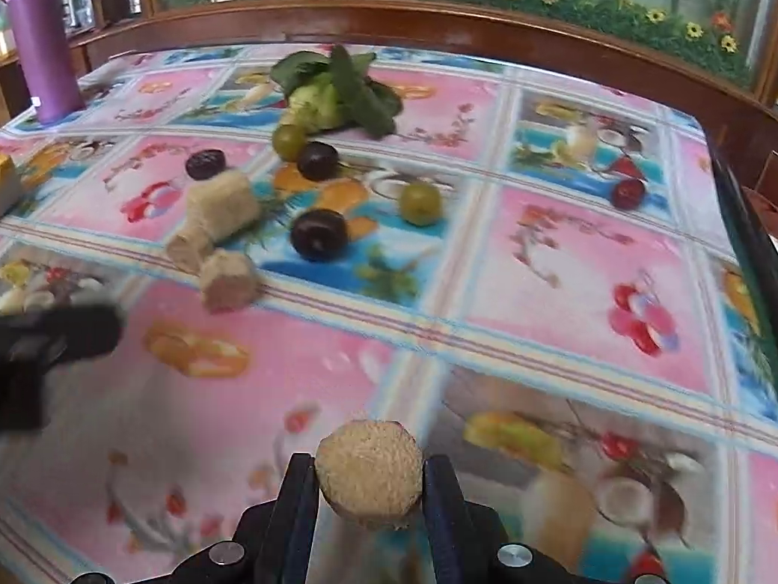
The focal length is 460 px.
Prompt: Give your best guess for how wide the dark plum is. I need it in millimeters.
Response: 29

Prompt: Depth estimate for the red fruit, please. I need it in millimeters.
Response: 247

Prompt: If you measured from the camera, would the dark date or the dark plum be closer?
Response: dark plum

Prompt: What's the straight distance from the round tan chunk at pixel (368, 473) over to the red fruit at pixel (629, 192), in millimeters?
Response: 252

